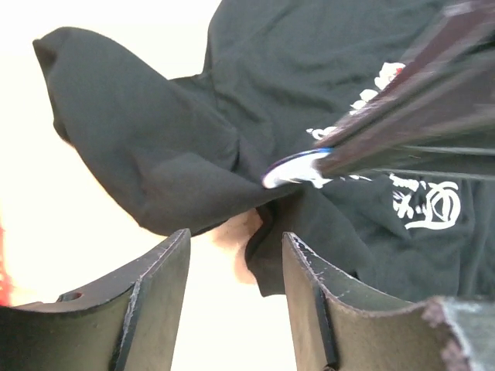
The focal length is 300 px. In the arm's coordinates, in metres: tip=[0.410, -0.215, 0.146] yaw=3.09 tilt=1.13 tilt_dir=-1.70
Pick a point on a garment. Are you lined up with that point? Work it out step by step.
Garment: at (232, 77)
Spot straight below the gripper: (216, 255)
Error right in the image ≈ 0.007 m
Error up in the image ≈ 0.164 m
Image right, in the arm's axes = (cos(yaw), sin(yaw)) = (cos(3.09), sin(3.09)) = (-0.999, 0.052)
Image up, in the arm's axes = (-sin(yaw), cos(yaw)) = (-0.052, -0.999)
Move = error right * image right + error up * image up = 0.007 * (-0.999, 0.052) + 0.164 * (-0.052, -0.999) = (-0.016, -0.163) m
Target = tip + move = (0.410, -0.215) + (-0.016, -0.163) = (0.394, -0.378) m
Length of the move = sqrt((-0.016)^2 + (-0.163)^2) = 0.164 m
Lined up (within 0.02 m)? 0.164 >= 0.02, so no
